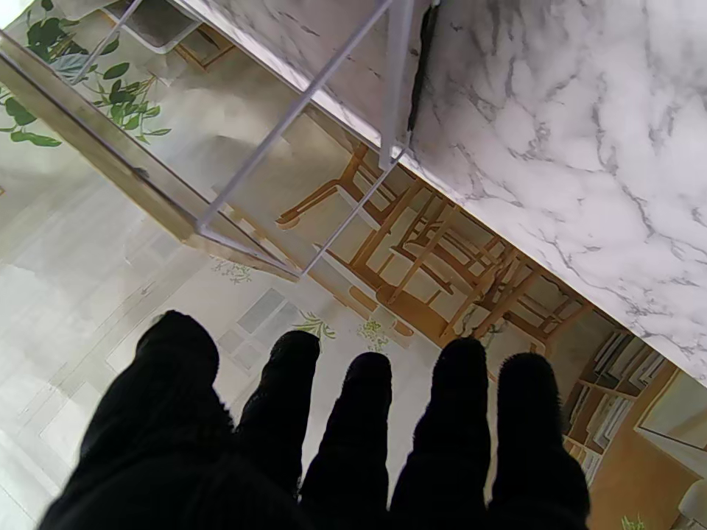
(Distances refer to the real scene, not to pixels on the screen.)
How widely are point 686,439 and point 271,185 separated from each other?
903 mm

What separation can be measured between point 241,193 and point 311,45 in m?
0.47

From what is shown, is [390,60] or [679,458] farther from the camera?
[679,458]

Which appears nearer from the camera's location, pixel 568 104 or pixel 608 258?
pixel 568 104

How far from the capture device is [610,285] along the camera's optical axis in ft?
1.23

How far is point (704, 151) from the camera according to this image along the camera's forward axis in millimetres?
195

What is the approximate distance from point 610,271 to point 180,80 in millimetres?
831

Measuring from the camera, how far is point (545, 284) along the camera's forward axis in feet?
2.68

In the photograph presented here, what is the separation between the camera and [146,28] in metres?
0.82

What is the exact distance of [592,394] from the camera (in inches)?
29.85

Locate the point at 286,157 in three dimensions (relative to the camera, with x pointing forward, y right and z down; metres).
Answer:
(0.829, -0.139, -0.219)

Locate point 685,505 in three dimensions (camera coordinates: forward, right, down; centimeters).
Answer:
(70.4, 57.4, 41.7)

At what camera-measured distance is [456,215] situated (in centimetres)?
82.7

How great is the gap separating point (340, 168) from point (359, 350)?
0.37 metres

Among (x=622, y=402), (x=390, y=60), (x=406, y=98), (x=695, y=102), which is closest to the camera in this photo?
(x=695, y=102)

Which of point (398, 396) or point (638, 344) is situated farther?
point (638, 344)

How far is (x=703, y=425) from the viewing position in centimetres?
74.2

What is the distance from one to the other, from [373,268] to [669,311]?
0.51 m

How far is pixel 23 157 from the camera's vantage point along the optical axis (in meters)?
0.79

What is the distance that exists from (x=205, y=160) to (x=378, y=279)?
425mm

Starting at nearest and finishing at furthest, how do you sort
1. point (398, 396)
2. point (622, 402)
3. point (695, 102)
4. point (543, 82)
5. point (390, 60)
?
point (695, 102), point (543, 82), point (390, 60), point (398, 396), point (622, 402)

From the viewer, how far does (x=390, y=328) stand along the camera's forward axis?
748 mm

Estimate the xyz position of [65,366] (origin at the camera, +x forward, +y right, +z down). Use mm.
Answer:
(654, -496, 176)
